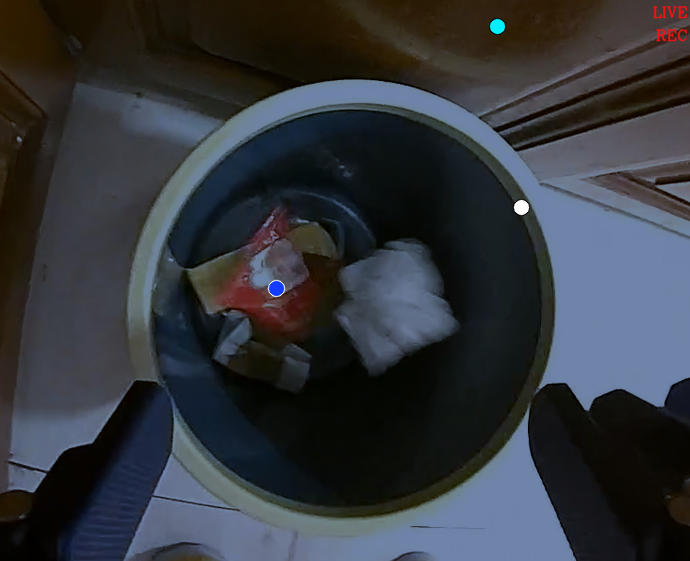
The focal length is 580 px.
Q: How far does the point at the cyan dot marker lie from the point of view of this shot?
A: About 23.6 cm.
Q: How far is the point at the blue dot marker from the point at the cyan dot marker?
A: They're about 28.2 cm apart.
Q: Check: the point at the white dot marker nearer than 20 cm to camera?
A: no
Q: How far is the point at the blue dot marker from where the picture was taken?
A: Approximately 46.1 cm.
